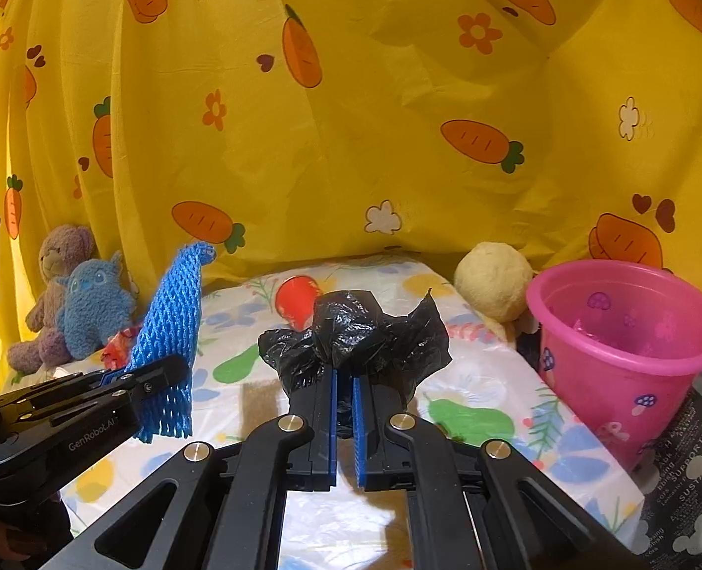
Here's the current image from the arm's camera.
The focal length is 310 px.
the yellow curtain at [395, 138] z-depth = 49.6 cm
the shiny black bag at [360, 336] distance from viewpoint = 10.9 cm
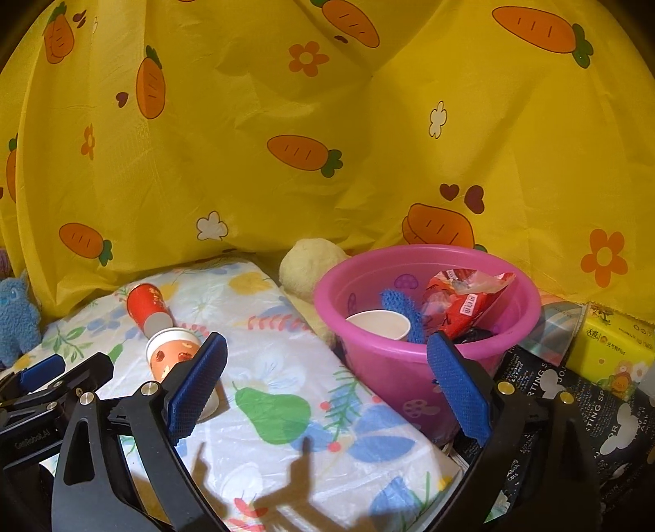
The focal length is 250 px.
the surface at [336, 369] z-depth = 25.1 cm
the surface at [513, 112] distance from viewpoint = 23.9 cm
